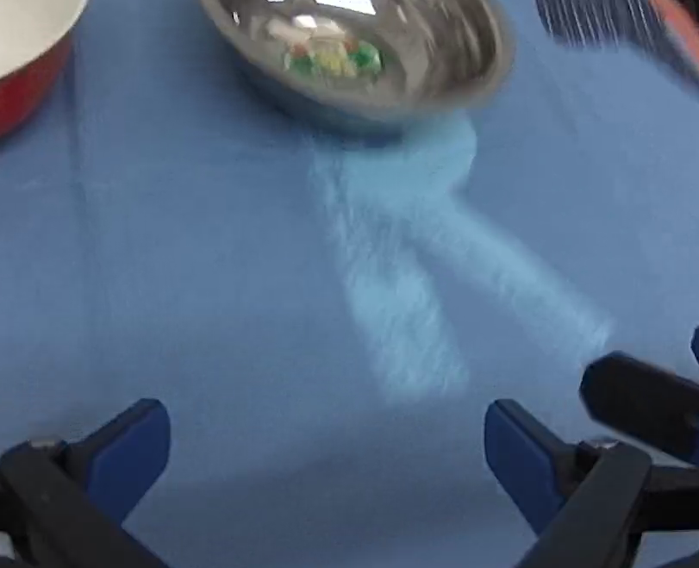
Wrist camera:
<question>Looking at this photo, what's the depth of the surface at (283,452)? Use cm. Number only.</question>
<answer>20.5</answer>
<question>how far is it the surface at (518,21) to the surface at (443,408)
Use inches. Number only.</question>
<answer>10.5</answer>
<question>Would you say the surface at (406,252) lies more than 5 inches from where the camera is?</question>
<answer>Yes.</answer>
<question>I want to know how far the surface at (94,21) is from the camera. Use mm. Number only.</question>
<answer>267</answer>
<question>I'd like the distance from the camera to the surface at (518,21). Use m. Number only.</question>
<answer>0.375</answer>
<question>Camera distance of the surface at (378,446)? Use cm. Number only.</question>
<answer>21.6</answer>
